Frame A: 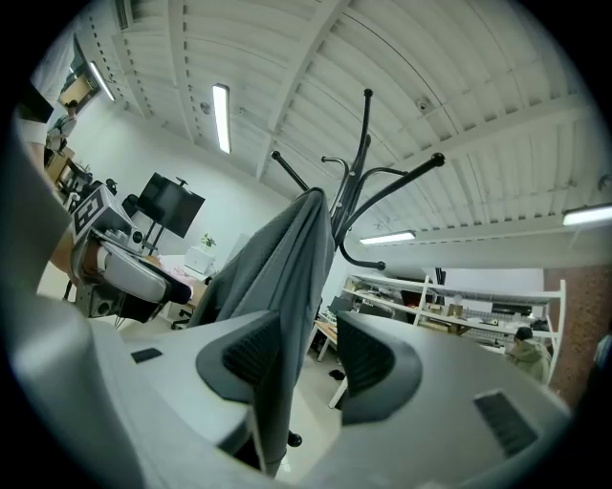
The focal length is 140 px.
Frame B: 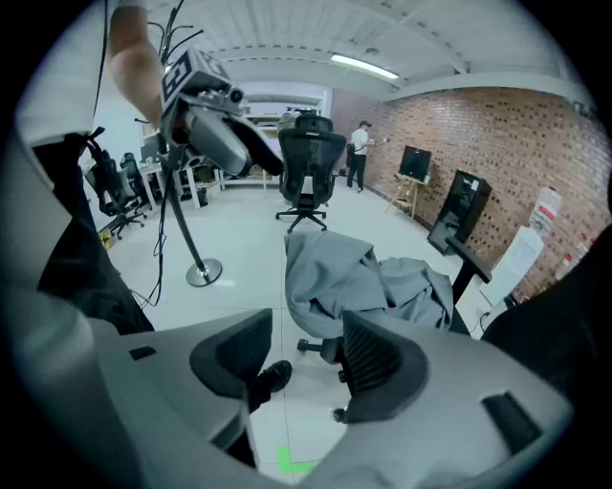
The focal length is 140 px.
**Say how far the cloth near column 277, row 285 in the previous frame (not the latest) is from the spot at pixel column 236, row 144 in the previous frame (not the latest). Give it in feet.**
Roughly 10.2 ft.

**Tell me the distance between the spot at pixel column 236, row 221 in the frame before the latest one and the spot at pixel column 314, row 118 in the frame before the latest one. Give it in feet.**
Roughly 7.2 ft.

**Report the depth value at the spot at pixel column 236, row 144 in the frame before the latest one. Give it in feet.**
Roughly 7.3 ft.

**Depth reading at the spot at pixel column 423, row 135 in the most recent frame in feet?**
Roughly 5.8 ft.

